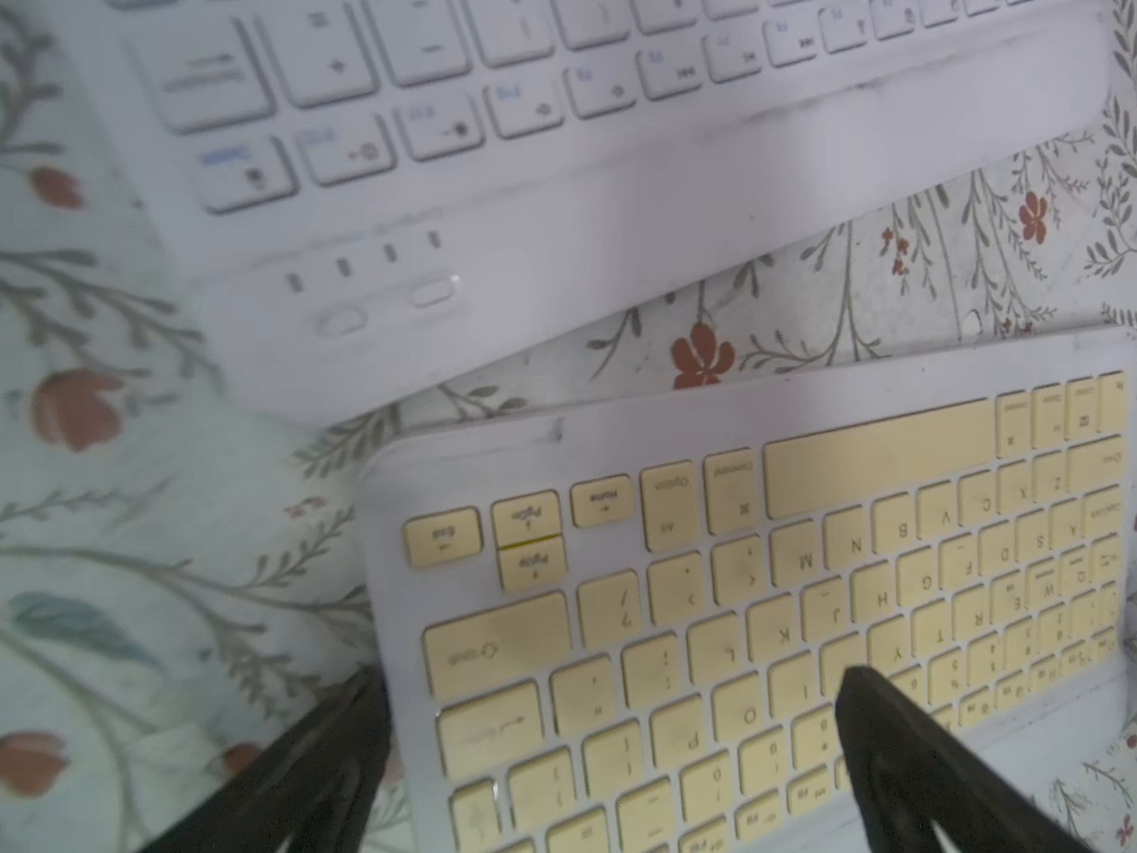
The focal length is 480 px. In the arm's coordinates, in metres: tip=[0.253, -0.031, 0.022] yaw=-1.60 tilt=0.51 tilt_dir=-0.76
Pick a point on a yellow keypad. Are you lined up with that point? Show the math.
Yellow keypad: at (600, 499)
Going straight down, the gripper lands at: (610, 659)
Gap right in the picture ≈ -0.002 m
Gap up in the picture ≈ 0.034 m
Picture right, in the arm's axes = (cos(yaw), sin(yaw)) = (cos(-1.60), sin(-1.60)) = (-0.029, -1.000)
Picture up, in the arm's axes = (-sin(yaw), cos(yaw)) = (1.000, -0.029)
Move = gap right · picture right + gap up · picture up = -0.002 · (-0.029, -1.000) + 0.034 · (1.000, -0.029) = (0.034, 0.001) m
Target = tip + move = (0.253, -0.031) + (0.034, 0.001) = (0.287, -0.030) m
Distance to move = √(0.034² + 0.001²) = 0.034 m
Lined up (within 0.02 m)? 0.034 ≥ 0.02, so no
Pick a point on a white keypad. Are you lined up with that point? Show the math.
White keypad: at (202, 81)
Going straight down, the gripper lands at: (610, 659)
Gap right in the picture ≈ -0.065 m
Gap up in the picture ≈ 0.102 m
Picture right, in the arm's axes = (cos(yaw), sin(yaw)) = (cos(-1.60), sin(-1.60)) = (-0.029, -1.000)
Picture up, in the arm's axes = (-sin(yaw), cos(yaw)) = (1.000, -0.029)
Move = gap right · picture right + gap up · picture up = -0.065 · (-0.029, -1.000) + 0.102 · (1.000, -0.029) = (0.104, 0.062) m
Target = tip + move = (0.253, -0.031) + (0.104, 0.062) = (0.357, 0.031) m
Distance to move = √(0.104² + 0.062²) = 0.121 m
Lined up (within 0.02 m)? 0.121 ≥ 0.02, so no
